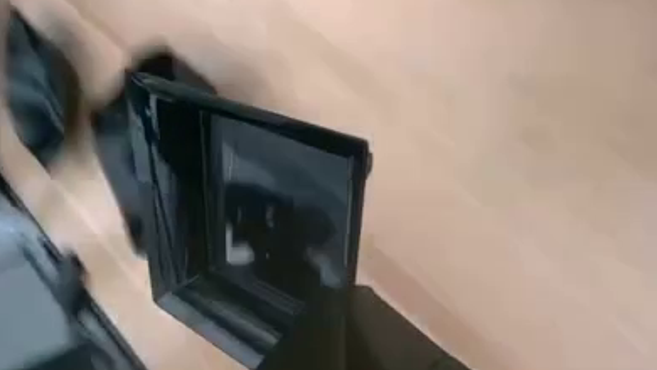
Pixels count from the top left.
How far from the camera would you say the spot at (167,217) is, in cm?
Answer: 14 cm
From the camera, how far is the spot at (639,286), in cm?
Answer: 16 cm
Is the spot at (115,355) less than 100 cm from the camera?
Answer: yes
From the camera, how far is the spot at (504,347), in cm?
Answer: 20 cm
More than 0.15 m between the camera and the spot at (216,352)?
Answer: yes
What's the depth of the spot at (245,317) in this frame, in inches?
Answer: 5 in
